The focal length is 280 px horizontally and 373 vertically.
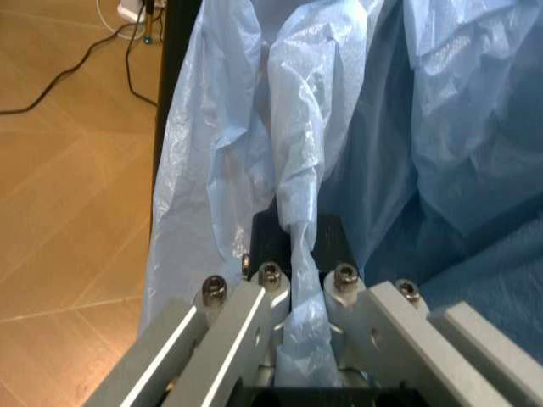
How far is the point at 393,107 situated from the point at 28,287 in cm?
75.7

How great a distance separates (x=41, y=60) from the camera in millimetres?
845

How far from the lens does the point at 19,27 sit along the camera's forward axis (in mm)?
870

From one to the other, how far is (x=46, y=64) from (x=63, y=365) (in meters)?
0.696

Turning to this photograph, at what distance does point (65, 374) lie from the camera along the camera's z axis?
0.552 meters

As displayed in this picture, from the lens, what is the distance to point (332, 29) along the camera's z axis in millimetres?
115

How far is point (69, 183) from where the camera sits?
71.5cm

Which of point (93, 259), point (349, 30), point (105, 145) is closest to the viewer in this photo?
point (349, 30)

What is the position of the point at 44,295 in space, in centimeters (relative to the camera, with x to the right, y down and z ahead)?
(-49.1, 14.3, 59.6)

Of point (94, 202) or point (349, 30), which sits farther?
point (94, 202)

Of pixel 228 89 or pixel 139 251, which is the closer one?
pixel 228 89

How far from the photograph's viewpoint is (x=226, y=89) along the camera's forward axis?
5.23 inches

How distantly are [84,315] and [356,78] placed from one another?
2.276 feet

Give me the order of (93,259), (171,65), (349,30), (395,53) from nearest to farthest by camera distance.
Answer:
(349,30) → (395,53) → (171,65) → (93,259)

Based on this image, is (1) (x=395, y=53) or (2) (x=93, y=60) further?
(2) (x=93, y=60)

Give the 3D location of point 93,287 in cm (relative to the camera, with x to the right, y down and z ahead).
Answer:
(-40.7, 13.8, 63.4)

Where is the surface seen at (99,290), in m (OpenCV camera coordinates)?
(-0.393, 0.144, 0.635)

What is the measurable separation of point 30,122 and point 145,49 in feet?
1.365

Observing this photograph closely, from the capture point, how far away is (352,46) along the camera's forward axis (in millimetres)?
118

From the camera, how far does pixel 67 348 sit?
571 millimetres

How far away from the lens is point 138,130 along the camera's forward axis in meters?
0.852

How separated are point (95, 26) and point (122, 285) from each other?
2.467 ft

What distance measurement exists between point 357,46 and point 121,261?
27.70 inches
